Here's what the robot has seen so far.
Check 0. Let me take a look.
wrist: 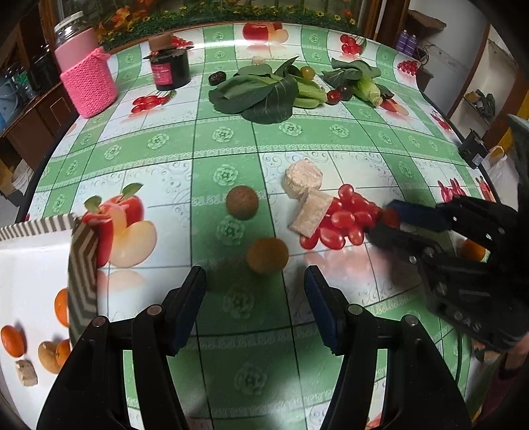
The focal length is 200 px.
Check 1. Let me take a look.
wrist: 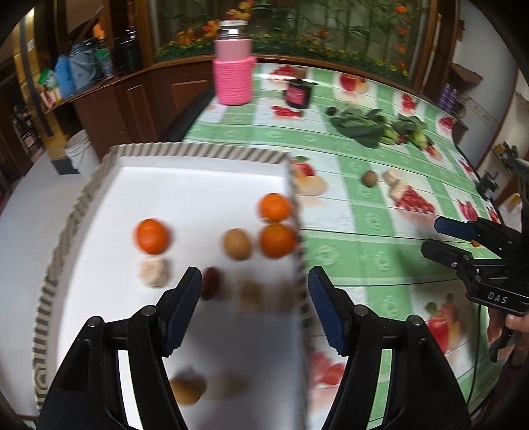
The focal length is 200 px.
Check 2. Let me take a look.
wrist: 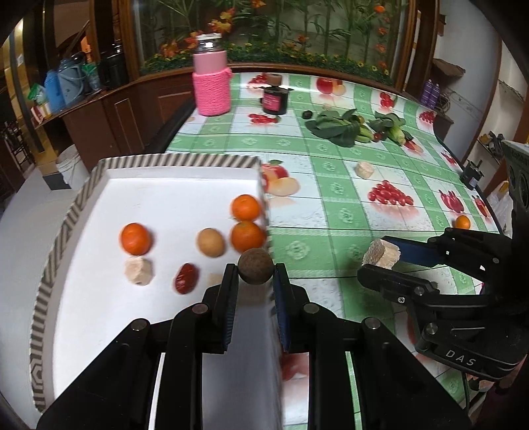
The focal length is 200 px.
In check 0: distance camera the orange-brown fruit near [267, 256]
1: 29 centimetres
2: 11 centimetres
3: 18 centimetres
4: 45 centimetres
2
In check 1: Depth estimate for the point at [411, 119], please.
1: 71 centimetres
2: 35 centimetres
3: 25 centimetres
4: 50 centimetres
2
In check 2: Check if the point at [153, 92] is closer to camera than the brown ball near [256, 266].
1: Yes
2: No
2
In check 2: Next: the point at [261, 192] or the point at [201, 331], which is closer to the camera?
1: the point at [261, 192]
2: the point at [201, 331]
2
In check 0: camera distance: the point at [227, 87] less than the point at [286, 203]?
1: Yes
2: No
2
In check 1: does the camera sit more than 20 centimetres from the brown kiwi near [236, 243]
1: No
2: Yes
1
